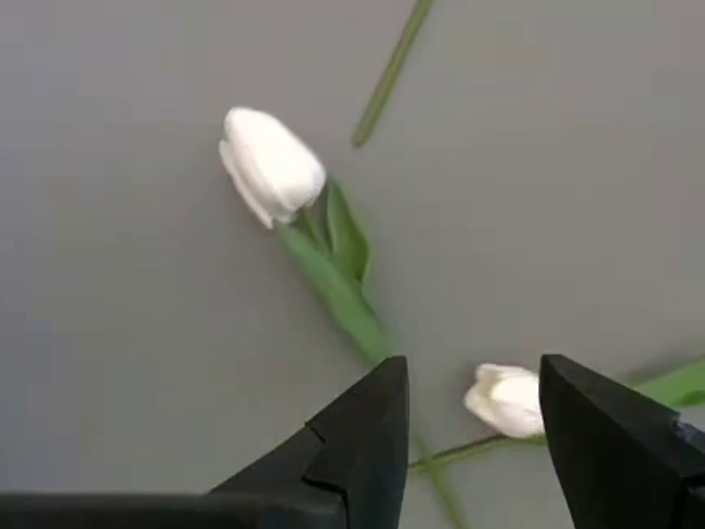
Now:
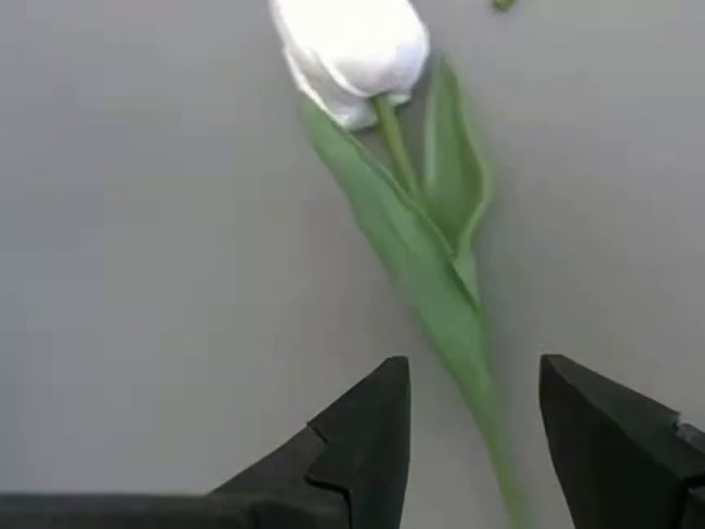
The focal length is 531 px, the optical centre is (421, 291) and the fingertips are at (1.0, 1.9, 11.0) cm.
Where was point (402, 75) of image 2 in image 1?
[314, 192]
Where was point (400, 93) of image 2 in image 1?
[311, 202]
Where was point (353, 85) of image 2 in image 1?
[290, 204]
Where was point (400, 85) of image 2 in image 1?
[312, 198]
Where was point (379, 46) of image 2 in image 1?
[302, 182]
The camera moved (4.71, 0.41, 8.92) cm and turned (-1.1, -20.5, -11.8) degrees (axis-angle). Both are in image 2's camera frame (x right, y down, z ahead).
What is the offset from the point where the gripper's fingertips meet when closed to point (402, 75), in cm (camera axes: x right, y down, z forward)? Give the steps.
Same point in image 1: (314, 192)
Lens distortion: small
Without the rotation = (314, 192) rotated by (1.1, 20.5, 11.8) degrees = (529, 181)
Parallax in x = 529 - 402 = 127 px
Pixels from centre = 529 - 421 = 108 px
Depth = (focal length * move right - pixels from centre * move ahead) / parallax = (531 * 4.71 - 108 * 8.92) / 127 = (2501.01 - 963.36) / 127 = 1537.65 / 127 = 12.1 cm
Right of the camera = (x - centre x) * depth / focal length = (402 - 421) * 12.1 / 531 = -0.4 cm
Down from the camera = (y - centre y) * depth / focal length = (75 - 291) * 12.1 / 531 = -4.9 cm
From the fingertips = (right, down, depth) - fingertips = (-0.4, -4.9, 12.1) - (1.0, 1.9, 11.0) = (-1.4, -6.8, 1.1) cm
Is that point where the fingertips would close? no
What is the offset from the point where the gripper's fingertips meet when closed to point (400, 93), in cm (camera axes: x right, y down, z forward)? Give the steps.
Same point in image 1: (311, 202)
Lens distortion: small
Without the rotation = (311, 202) rotated by (1.1, 20.5, 11.8) degrees = (524, 191)
Parallax in x = 524 - 400 = 124 px
Pixels from centre = 524 - 421 = 103 px
Depth = (focal length * move right - pixels from centre * move ahead) / parallax = (531 * 4.71 - 103 * 8.92) / 124 = (2501.01 - 918.76) / 124 = 1582.25 / 124 = 12.8 cm
Right of the camera = (x - centre x) * depth / focal length = (400 - 421) * 12.8 / 531 = -0.5 cm
Down from the camera = (y - centre y) * depth / focal length = (93 - 291) * 12.8 / 531 = -4.8 cm
From the fingertips = (right, down, depth) - fingertips = (-0.5, -4.8, 12.8) - (1.0, 1.9, 11.0) = (-1.5, -6.7, 1.8) cm
Is that point where the fingertips would close? no
